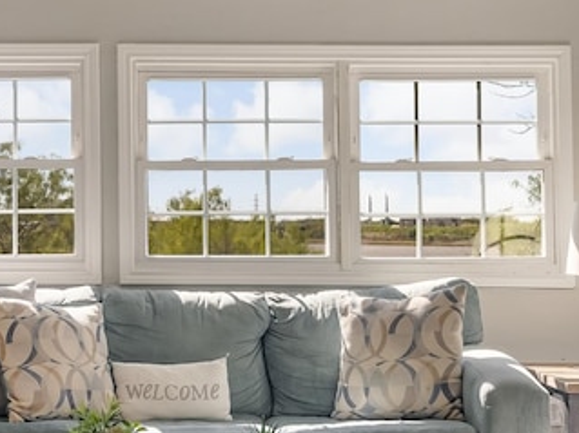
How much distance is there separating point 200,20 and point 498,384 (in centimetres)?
212

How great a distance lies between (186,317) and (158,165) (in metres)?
0.86

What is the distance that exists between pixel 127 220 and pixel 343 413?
1.38m

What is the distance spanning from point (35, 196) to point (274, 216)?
110 cm

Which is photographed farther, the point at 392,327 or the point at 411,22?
the point at 411,22

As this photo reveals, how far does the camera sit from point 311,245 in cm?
483

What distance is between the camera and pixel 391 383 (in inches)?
154

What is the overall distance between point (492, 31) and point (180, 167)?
1.53 metres

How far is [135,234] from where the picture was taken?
15.4 ft

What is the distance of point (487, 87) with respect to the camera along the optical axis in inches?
194

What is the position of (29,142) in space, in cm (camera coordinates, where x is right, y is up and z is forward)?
(-119, 34, 473)

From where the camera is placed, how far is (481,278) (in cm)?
482

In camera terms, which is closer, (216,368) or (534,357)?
(216,368)

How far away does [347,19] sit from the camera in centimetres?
480

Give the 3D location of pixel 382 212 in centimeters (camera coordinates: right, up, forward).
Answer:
(42, 2, 486)

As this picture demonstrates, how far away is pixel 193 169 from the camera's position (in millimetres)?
4783

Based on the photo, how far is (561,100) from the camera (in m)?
4.87

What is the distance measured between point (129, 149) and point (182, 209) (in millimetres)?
369

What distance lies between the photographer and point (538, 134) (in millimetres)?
4943

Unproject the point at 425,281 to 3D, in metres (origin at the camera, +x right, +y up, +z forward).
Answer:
(0.59, -0.28, 4.63)

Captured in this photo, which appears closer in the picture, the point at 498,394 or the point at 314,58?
the point at 498,394
